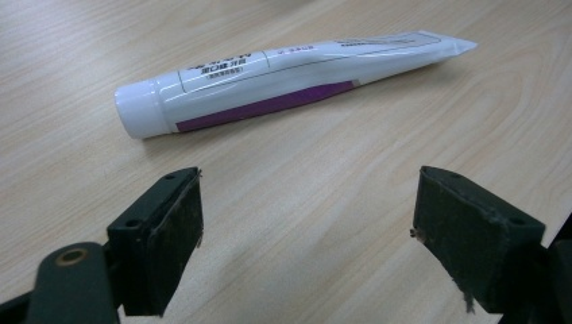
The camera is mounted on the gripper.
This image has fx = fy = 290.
Input: depth of the white toothpaste tube at (283,76)
Use inches. Number only.
Output: 6.0
Input: depth of the spot at pixel (120,236)
Use inches. Number only.
Output: 2.5
Input: depth of the spot at pixel (525,180)
Use inches. Number only.
Output: 5.8
Input: depth of the spot at pixel (92,60)
Use inches. Number only.
Output: 7.5
Input: depth of the spot at pixel (85,220)
Use inches. Number only.
Output: 5.2
Input: depth of the spot at pixel (296,259)
Use inches. Number only.
Output: 4.9
Input: Is the spot at pixel (495,258) more remote from the camera than the spot at pixel (70,69)? True or false?
Output: False.
